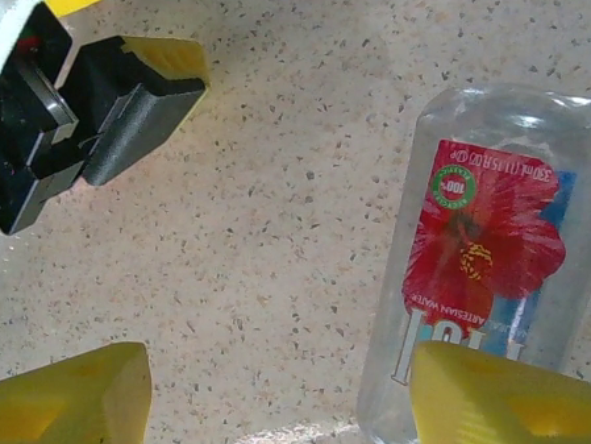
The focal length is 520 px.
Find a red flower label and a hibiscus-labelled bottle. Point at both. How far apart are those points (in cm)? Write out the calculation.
Red flower label: pixel (485, 245), depth ≈ 14.4 cm
Hibiscus-labelled bottle: pixel (520, 169), depth ≈ 14.1 cm
Gap across the image ≈ 2.3 cm
Depth gap = 14.4 - 14.1 = 0.3 cm
Straight-line distance = √(gap across the image² + depth gap²) = √(2.3² + 0.3²) = 2.3 cm
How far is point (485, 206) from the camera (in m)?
0.14
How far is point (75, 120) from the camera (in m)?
0.15
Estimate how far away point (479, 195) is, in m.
0.14
